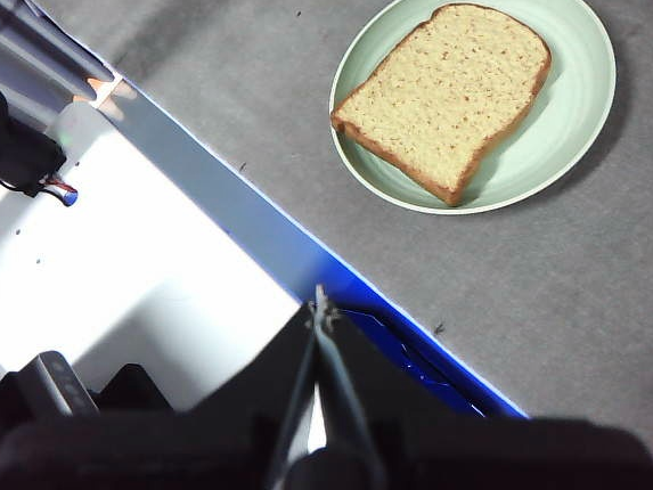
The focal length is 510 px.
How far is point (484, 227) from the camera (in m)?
0.357
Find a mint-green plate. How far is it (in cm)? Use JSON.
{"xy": [569, 113], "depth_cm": 35.5}
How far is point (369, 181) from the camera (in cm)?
37.4
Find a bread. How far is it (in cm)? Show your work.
Position in the image: (458, 84)
Edge pixels: (391, 163), (504, 13)
Size in pixels = √((504 - 391)² + (163 - 13)²) = 188 px
Actual size ≈ 14.0 cm
Distance = focal length · actual size / size in pixels = 510 · 14.0 / 188 = 38.0 cm
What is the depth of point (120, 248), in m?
0.470
